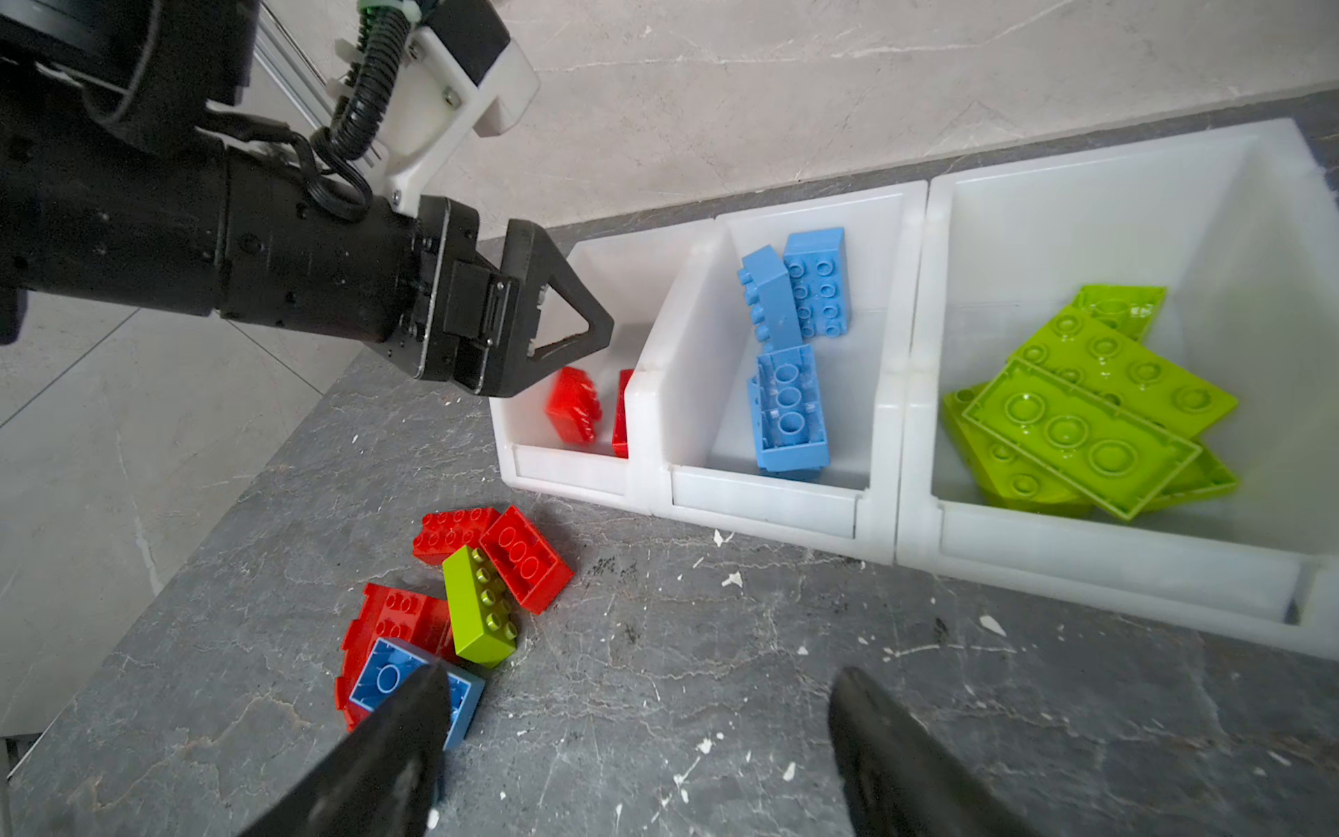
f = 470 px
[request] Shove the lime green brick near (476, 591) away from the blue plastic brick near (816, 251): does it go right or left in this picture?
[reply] left
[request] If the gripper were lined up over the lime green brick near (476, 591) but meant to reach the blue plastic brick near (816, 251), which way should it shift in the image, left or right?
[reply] right
